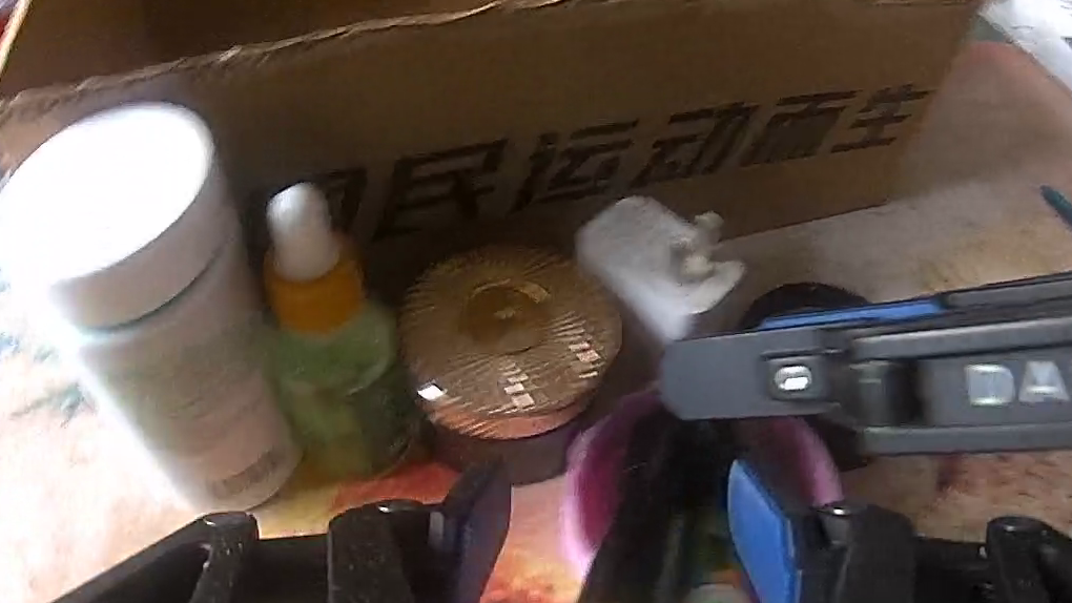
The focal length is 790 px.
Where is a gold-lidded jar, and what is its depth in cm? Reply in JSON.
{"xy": [511, 350], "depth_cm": 19.9}
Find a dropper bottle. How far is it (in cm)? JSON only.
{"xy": [327, 350], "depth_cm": 17.4}
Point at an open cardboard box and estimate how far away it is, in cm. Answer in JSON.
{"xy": [458, 77], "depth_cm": 18.6}
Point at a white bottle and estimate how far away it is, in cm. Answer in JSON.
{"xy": [143, 308], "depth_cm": 13.4}
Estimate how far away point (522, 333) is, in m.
0.202
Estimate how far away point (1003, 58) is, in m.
0.442
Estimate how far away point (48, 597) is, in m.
0.172
